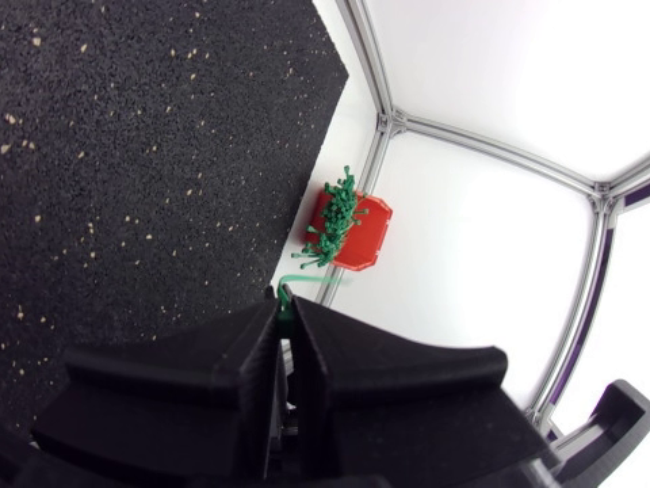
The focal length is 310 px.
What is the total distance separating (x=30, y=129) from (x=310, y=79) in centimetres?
37.3

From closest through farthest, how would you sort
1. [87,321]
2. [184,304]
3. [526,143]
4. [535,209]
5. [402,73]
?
[87,321] < [184,304] < [402,73] < [526,143] < [535,209]

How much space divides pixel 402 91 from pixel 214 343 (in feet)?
2.666

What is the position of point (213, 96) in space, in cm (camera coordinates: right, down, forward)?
(-10.2, -13.8, 25.1)

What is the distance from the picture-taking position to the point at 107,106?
15.8 cm

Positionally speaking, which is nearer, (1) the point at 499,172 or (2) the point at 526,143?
(2) the point at 526,143

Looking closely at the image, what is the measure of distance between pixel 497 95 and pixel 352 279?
618mm

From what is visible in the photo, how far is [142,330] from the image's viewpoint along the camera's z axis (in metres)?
0.269

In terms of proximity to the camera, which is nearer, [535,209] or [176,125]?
[176,125]

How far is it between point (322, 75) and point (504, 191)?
2.058ft

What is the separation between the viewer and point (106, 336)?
22.4cm

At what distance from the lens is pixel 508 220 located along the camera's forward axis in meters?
0.756

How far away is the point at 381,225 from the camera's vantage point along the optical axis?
732mm

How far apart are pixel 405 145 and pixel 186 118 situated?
2.450ft

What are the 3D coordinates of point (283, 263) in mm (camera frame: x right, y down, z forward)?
(-74, 36, 549)

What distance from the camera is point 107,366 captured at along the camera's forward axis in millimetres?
37

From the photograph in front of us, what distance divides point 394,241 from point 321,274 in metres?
0.223

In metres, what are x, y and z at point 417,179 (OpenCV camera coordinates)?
(0.270, -0.179, 0.843)

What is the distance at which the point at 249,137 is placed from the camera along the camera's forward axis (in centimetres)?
32.7

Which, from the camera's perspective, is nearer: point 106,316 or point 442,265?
point 106,316

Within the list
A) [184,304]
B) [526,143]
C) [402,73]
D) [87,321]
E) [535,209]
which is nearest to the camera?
[87,321]

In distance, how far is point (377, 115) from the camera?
82.1 cm

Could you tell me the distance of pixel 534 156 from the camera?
71.0cm
